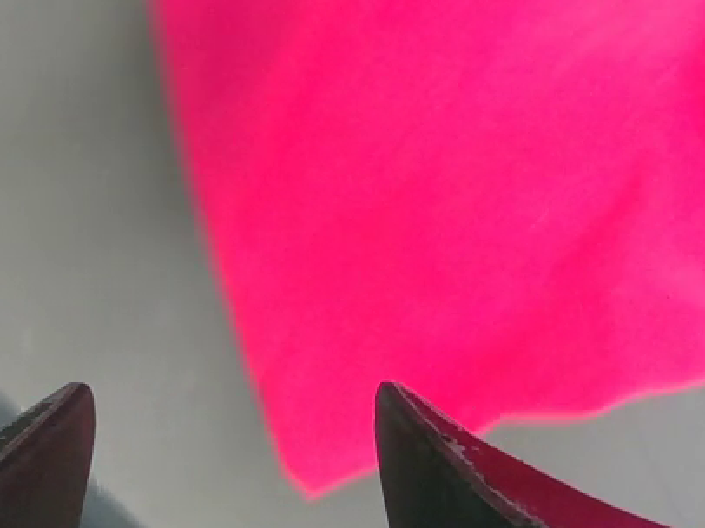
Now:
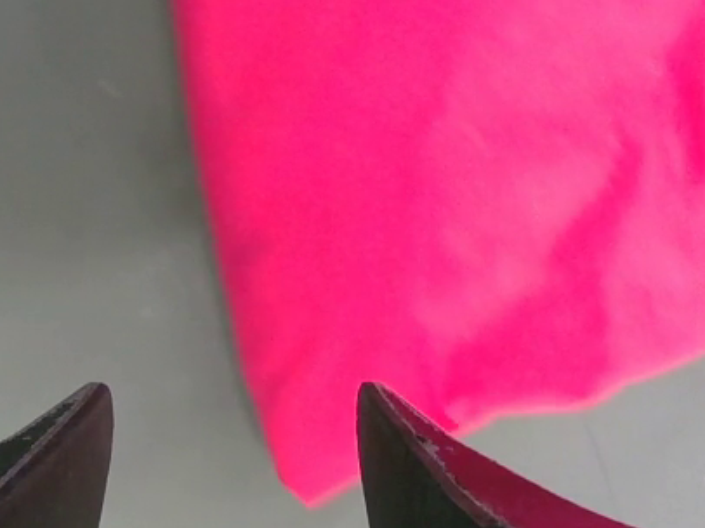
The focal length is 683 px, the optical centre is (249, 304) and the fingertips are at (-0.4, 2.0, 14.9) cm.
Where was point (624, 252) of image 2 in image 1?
[635, 264]
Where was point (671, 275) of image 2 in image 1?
[692, 288]
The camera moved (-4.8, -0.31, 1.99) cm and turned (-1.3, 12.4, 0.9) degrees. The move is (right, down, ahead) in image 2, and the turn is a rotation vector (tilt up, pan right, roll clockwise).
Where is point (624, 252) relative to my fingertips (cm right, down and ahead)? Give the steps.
In image 1: (635, 264)
Lens distortion: small
Without the rotation = (635, 264) rotated by (1.3, -12.4, -0.9) degrees = (458, 248)
Parallax in x = 458 − 624 = -166 px
Pixels from centre = 458 − 249 = 209 px
Depth = (focal length × move right − pixels from centre × move ahead) / parallax = (683 × (-4.8) − 209 × 1.99) / (-166) = (-3278.4 − 415.91) / (-166) = -3694.31 / (-166) = 22.3 cm
Right of the camera ≈ 12.4 cm
Down from the camera ≈ -1.7 cm
From the fingertips = (right, down, depth) − fingertips = (12.4, -1.7, 22.3) − (-0.4, 2.0, 14.9) = (12.8, -3.7, 7.4) cm
Is that point where the fingertips would close? no
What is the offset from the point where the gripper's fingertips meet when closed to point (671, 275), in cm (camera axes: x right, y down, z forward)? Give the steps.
In image 1: (692, 288)
Lens distortion: small
Without the rotation = (692, 288) rotated by (1.3, -12.4, -0.9) degrees = (505, 270)
Parallax in x = 505 − 671 = -166 px
Pixels from centre = 505 − 249 = 256 px
Depth = (focal length × move right − pixels from centre × move ahead) / parallax = (683 × (-4.8) − 256 × 1.99) / (-166) = (-3278.4 − 509.44) / (-166) = -3787.84 / (-166) = 22.8 cm
Right of the camera = (x − centre x) × depth / focal length = (671 − 249) × 22.8 / 683 = 14.1 cm
Down from the camera = (y − centre y) × depth / focal length = (275 − 304) × 22.8 / 683 = -1.0 cm
From the fingertips = (right, down, depth) − fingertips = (14.1, -1.0, 22.8) − (-0.4, 2.0, 14.9) = (14.5, -3.0, 7.9) cm
Is that point where the fingertips would close? no
